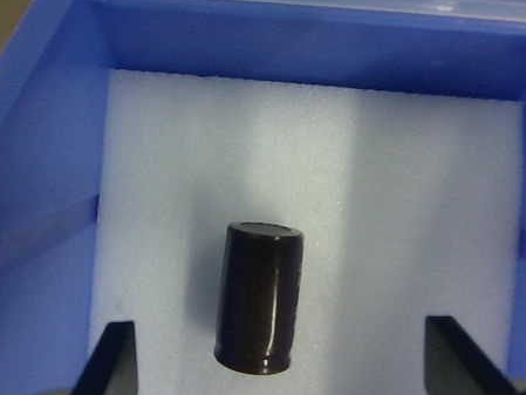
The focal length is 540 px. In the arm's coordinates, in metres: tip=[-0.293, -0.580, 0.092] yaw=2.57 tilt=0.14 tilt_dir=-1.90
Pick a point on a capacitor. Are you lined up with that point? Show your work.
Capacitor: at (261, 297)
Where the gripper would land: (274, 307)
Error right in the picture ≈ -0.004 m
Error up in the picture ≈ 0.003 m
Picture right, in the arm's axes = (cos(yaw), sin(yaw)) = (cos(2.57), sin(2.57)) = (-0.841, 0.541)
Picture up, in the arm's axes = (-sin(yaw), cos(yaw)) = (-0.541, -0.841)
Move = error right × picture right + error up × picture up = -0.004 × (-0.841, 0.541) + 0.003 × (-0.541, -0.841) = (0.002, -0.005) m
Goal = tip + move = (-0.293, -0.580) + (0.002, -0.005) = (-0.291, -0.585) m
Distance to move = √(0.002² + (-0.005)²) = 0.005 m
Lined up (within 0.02 m)? 0.005 < 0.02, so yes
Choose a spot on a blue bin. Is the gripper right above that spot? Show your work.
Blue bin: at (1, 208)
Where the gripper would land: (274, 307)
Error right in the picture ≈ -0.075 m
Error up in the picture ≈ 0.040 m
Picture right, in the arm's axes = (cos(yaw), sin(yaw)) = (cos(2.57), sin(2.57)) = (-0.841, 0.541)
Picture up, in the arm's axes = (-sin(yaw), cos(yaw)) = (-0.541, -0.841)
Move = error right × picture right + error up × picture up = -0.075 × (-0.841, 0.541) + 0.040 × (-0.541, -0.841) = (0.041, -0.074) m
Goal = tip + move = (-0.293, -0.580) + (0.041, -0.074) = (-0.252, -0.654) m
Distance to move = √(0.041² + (-0.074)²) = 0.085 m
Lined up (within 0.02 m)? 0.085 ≥ 0.02, so no
